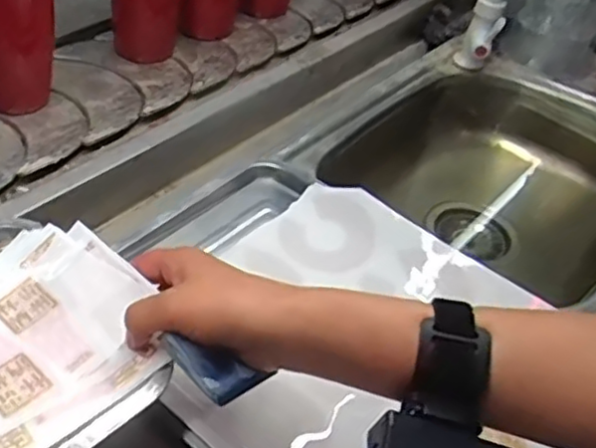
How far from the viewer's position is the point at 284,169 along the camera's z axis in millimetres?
678

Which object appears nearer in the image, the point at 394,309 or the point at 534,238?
the point at 394,309

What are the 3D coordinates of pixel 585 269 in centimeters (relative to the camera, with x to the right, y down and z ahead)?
(33.2, 5.2, 86.9)

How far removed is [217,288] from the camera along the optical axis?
0.397 metres

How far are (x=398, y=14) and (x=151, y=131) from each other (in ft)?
1.539

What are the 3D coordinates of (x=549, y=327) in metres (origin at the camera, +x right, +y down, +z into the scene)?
(0.129, 0.053, 0.385)

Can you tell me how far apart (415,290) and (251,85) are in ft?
1.021

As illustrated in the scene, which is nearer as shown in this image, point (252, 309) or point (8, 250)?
point (252, 309)

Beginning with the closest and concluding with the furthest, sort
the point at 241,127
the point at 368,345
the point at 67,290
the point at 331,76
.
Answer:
the point at 368,345 < the point at 67,290 < the point at 241,127 < the point at 331,76

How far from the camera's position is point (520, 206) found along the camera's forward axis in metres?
0.888

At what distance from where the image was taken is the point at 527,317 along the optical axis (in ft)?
1.277

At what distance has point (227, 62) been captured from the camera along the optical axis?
805mm

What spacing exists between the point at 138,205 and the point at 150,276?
253 millimetres

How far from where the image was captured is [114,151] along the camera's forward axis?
0.622 meters

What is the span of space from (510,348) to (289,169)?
344mm

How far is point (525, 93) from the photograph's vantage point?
962mm

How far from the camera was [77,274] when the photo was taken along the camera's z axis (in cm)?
46.5

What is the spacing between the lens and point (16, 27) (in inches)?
24.35

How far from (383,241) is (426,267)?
0.139 ft

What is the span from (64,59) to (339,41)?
35.1 centimetres

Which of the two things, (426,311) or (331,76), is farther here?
(331,76)

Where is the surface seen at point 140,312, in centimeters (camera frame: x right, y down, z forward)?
(-9.6, 5.4, 40.5)

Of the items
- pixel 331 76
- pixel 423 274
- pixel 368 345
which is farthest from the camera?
pixel 331 76
